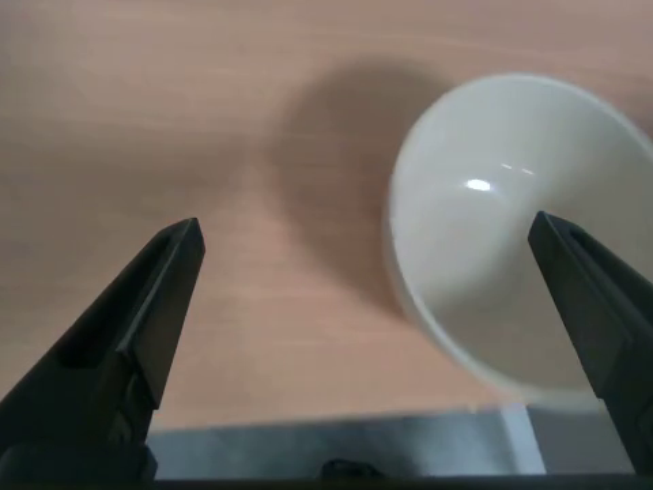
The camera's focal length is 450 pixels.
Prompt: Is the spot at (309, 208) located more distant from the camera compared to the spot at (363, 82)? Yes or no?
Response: No

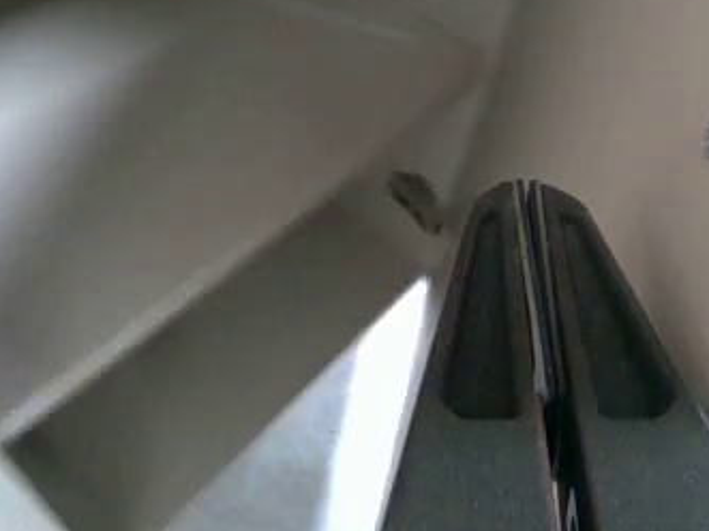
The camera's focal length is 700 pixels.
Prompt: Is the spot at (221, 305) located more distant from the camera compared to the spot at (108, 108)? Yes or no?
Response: Yes

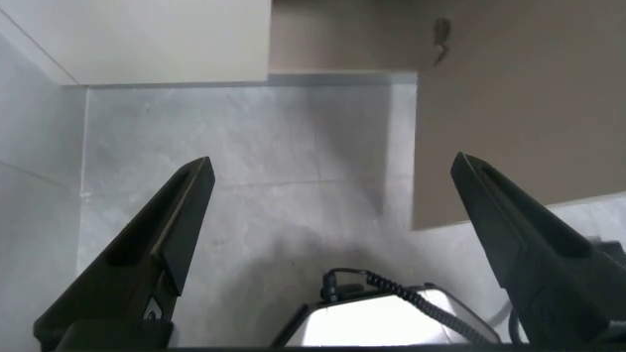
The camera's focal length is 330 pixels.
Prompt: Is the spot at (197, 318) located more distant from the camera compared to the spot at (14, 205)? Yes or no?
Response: Yes

